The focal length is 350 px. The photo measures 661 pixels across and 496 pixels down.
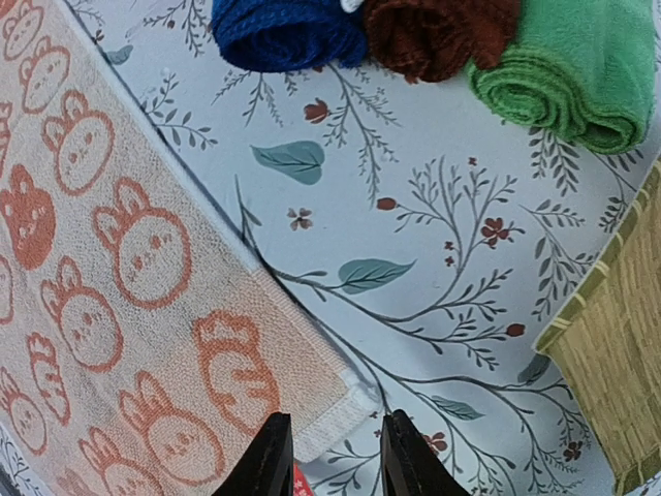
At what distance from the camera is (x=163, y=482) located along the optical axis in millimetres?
156

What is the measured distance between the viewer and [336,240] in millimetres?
151

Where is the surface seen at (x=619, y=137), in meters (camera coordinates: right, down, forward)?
(0.127, -0.048, 0.115)

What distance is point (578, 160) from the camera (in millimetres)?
144

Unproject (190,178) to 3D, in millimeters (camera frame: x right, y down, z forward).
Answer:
(-67, -32, 155)

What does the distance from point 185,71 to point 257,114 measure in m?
0.050

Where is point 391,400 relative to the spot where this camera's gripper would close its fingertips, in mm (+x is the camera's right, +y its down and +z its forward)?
(26, 18, 56)

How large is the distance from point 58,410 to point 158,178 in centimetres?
16.6

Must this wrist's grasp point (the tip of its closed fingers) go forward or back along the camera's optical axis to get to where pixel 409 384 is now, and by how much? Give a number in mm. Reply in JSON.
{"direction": "forward", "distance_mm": 55}

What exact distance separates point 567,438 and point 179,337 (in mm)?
212

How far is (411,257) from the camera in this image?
0.149 metres

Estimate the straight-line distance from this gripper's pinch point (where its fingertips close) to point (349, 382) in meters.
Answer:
0.056

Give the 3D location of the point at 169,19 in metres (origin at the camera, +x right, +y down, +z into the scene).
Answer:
(-0.092, -0.128, 0.156)

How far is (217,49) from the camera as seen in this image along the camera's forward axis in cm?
15.4

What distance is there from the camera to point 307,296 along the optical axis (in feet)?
0.496

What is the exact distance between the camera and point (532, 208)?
0.477ft

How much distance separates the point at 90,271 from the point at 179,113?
0.096m

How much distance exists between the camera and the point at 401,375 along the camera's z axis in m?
0.149

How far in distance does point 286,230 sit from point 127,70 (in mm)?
132

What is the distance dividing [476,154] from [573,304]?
0.078 m

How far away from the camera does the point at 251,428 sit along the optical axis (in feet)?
0.506

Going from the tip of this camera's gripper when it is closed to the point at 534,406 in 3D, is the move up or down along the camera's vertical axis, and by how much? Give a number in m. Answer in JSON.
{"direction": "down", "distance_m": 0.029}
